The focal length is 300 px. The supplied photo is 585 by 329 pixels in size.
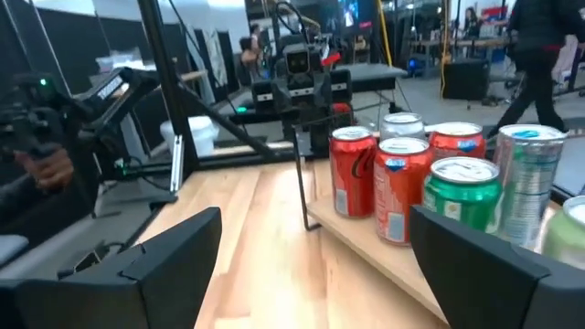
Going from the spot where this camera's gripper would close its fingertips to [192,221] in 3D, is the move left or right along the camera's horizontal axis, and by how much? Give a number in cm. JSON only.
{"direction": "left", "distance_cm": 4.1}

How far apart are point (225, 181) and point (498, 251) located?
2.270 ft

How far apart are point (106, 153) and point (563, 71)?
4.44 metres

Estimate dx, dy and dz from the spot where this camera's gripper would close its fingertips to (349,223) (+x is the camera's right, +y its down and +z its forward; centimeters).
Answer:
(7.1, 6.3, 31.2)

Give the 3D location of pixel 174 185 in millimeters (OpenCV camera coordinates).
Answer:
(-285, 45, 713)

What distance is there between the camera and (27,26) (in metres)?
2.16

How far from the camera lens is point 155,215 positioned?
2.017ft

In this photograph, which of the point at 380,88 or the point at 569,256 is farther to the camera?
the point at 380,88

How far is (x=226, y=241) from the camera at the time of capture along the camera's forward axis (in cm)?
49.7

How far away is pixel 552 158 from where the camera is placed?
28.6 cm

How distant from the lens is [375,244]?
14.70 inches

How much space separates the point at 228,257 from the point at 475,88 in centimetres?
401.7

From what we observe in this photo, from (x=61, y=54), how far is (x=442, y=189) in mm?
3092

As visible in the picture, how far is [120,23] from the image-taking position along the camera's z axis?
3160 millimetres

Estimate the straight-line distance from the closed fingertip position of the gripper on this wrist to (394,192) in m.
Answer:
0.25

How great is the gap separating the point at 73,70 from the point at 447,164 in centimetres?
311.4

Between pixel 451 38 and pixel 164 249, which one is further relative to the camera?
pixel 451 38

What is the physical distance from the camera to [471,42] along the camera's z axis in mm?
3624

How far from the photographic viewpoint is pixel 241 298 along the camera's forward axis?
0.38m

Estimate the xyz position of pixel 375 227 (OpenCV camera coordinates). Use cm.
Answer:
(11.4, 8.3, 40.6)

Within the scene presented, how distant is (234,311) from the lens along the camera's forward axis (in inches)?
14.21

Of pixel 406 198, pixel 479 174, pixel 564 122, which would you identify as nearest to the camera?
pixel 479 174

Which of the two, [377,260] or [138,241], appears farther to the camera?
[138,241]

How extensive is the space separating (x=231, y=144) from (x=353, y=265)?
645 mm

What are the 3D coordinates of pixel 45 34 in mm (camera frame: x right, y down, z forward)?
(-1916, -1025, 2277)

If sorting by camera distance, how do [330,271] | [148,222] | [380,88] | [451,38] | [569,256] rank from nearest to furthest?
[569,256]
[330,271]
[148,222]
[380,88]
[451,38]

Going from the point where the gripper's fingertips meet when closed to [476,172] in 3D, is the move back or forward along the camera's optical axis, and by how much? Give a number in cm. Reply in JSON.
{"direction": "forward", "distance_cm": 14.9}
